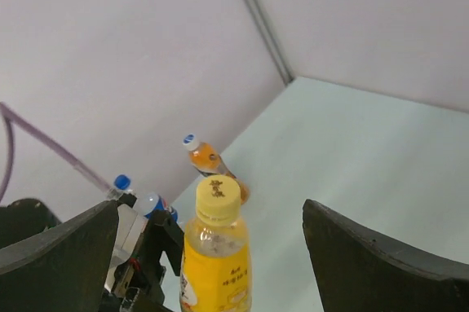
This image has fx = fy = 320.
Can you confirm the jaws are lined up with the yellow cap to within 30 mm?
(A) No (B) Yes
A
how far ahead of the gripper tips is the tall yellow bottle at (216, 270) along its axis
(A) 14 mm (B) 27 mm
A
left/right distance from the fingertips to the tall yellow bottle at (216, 270)
No need to be exact.
5 mm right
how far is the yellow cap in front of gripper along the direction its pointing
(A) 17 mm (B) 41 mm (C) 26 mm (D) 11 mm
B
